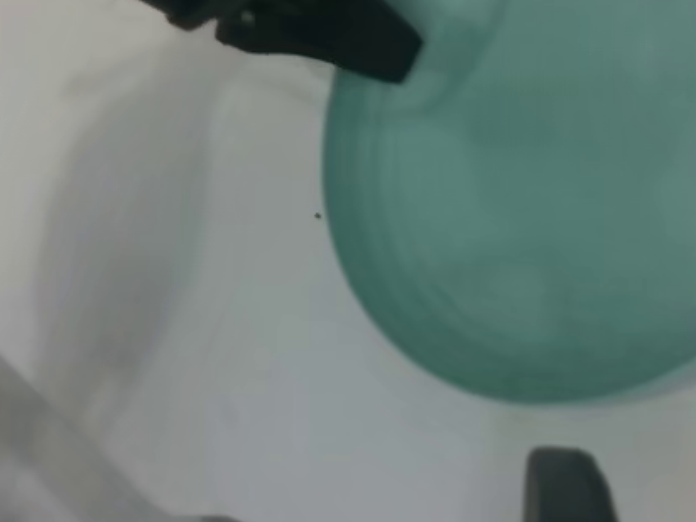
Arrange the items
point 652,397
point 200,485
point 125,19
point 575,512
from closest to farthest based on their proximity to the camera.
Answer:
point 575,512, point 652,397, point 200,485, point 125,19

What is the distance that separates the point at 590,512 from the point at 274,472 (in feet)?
1.102

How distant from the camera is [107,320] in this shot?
520 mm

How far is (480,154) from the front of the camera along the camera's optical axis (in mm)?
386

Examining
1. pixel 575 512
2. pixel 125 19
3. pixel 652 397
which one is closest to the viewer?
pixel 575 512

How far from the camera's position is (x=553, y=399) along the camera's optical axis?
0.344 m

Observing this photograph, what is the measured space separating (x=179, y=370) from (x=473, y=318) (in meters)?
0.165

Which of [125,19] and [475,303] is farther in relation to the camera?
[125,19]

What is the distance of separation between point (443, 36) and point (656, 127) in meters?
0.101

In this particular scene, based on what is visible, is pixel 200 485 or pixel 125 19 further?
pixel 125 19

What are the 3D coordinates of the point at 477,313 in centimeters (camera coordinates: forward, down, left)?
(37.4, 1.9, -4.7)

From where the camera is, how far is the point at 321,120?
1.452 feet

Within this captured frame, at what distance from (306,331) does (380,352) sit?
0.041m

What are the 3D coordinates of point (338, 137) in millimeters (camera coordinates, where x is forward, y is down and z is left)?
(421, -51, 4)

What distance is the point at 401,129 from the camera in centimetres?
41.1

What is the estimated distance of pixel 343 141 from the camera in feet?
1.379

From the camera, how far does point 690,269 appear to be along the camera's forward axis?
32.7 cm

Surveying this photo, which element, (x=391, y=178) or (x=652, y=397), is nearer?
(x=652, y=397)

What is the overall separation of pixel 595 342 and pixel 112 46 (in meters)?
0.325

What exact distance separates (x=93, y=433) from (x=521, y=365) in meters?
0.249

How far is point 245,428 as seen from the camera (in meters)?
0.445

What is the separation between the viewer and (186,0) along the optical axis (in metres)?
0.340

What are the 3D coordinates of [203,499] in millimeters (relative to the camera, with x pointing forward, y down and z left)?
(456, 106, 64)
